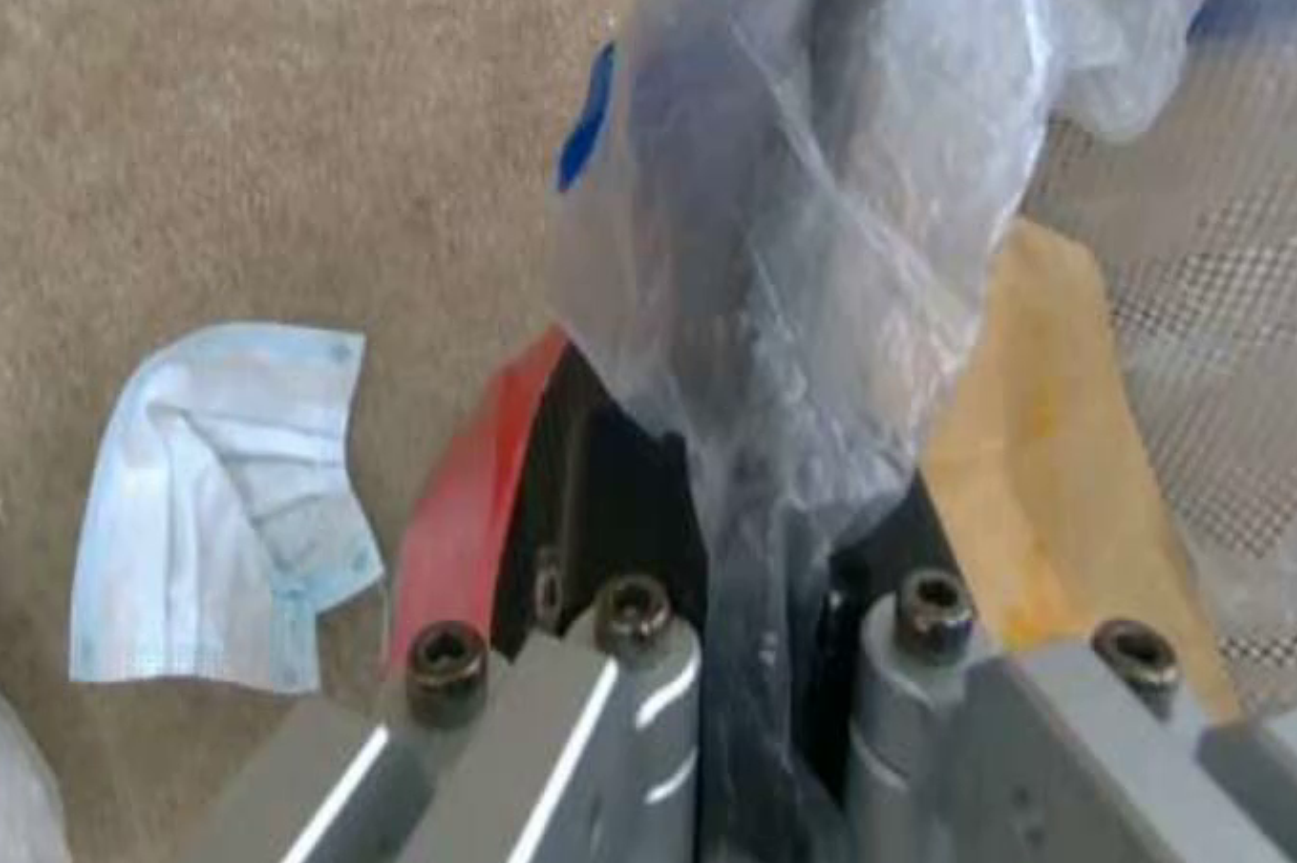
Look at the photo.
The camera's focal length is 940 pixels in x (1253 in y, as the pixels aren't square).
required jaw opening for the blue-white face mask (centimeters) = 10.2
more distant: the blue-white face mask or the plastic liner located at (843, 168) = blue-white face mask
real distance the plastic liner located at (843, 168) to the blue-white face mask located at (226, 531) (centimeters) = 31.9
